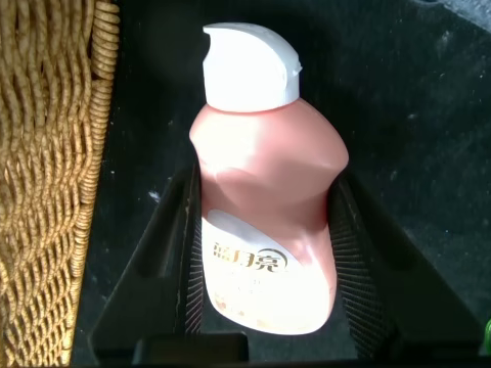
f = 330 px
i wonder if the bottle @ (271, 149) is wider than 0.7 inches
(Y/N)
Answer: Y
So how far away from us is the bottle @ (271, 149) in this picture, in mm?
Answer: ~97 millimeters
